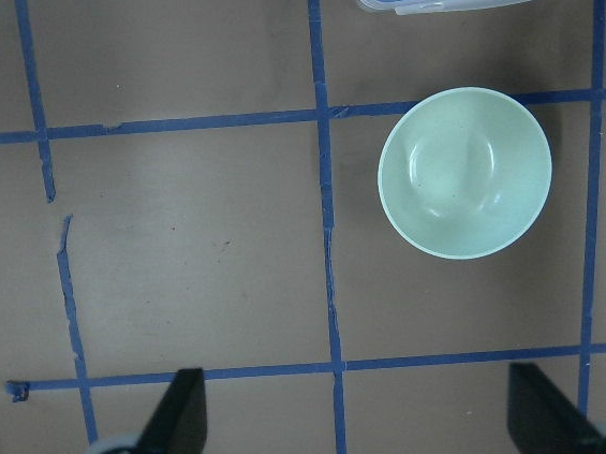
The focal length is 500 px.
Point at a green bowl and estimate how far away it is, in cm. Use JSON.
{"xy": [466, 164], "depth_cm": 44.3}
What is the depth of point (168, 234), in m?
0.456
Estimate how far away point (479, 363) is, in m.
0.483
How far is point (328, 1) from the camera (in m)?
0.417
